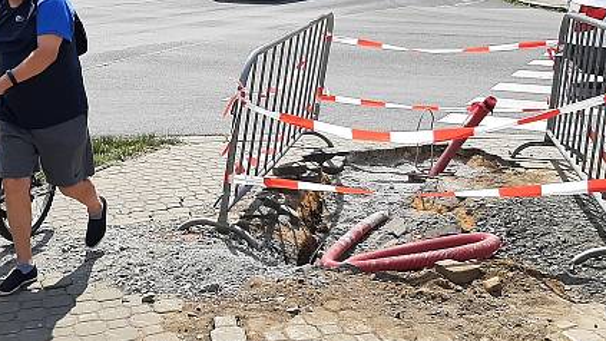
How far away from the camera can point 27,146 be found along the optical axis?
14.9ft

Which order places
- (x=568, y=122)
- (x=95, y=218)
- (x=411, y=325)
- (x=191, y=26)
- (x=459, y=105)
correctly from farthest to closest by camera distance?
(x=191, y=26), (x=459, y=105), (x=568, y=122), (x=95, y=218), (x=411, y=325)

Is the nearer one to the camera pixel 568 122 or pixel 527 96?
pixel 568 122

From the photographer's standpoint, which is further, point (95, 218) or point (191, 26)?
point (191, 26)

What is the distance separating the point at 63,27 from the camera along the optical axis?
4349 mm

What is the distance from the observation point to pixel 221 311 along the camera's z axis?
14.0 feet

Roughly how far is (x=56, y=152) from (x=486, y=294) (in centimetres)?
223

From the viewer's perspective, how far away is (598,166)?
575 centimetres

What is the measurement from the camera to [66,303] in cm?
441

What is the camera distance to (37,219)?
17.6 ft

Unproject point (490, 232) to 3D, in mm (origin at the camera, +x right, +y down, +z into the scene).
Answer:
(1063, 351, 5387)

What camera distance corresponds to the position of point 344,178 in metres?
6.93

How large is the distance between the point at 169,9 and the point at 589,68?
57.1ft

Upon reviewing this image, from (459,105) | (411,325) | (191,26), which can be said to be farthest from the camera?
(191,26)

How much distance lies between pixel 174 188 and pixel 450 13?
17.3 metres

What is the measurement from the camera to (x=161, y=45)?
15.0 m

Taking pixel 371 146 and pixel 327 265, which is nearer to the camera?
pixel 327 265

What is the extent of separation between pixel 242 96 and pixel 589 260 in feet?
6.92

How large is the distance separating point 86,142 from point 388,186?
2.60 m

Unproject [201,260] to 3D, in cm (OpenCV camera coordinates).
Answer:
(-54, 47, 482)

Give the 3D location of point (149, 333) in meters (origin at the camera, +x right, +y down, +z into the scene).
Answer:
(-0.68, 0.72, 4.07)

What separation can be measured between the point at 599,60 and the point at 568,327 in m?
2.75

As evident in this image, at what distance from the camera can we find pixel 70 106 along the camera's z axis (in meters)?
4.58
